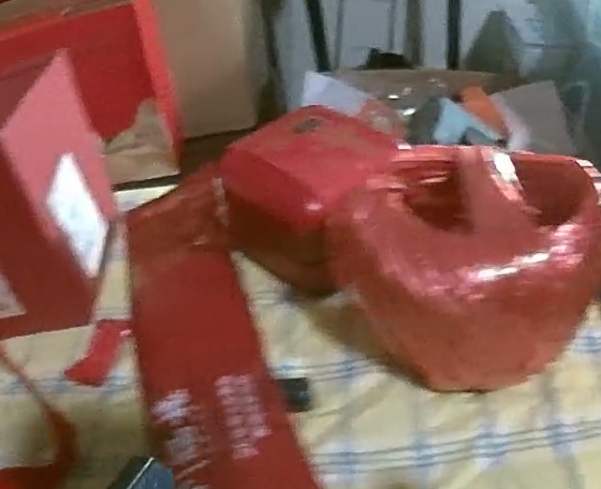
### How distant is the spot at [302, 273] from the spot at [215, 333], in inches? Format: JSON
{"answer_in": 2.0}

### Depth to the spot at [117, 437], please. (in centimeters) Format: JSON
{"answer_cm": 23.9}

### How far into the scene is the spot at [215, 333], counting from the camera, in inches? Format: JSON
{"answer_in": 10.1}

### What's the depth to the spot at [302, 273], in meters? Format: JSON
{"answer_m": 0.275}

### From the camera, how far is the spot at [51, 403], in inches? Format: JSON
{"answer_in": 10.2}

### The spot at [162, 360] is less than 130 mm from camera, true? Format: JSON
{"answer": false}

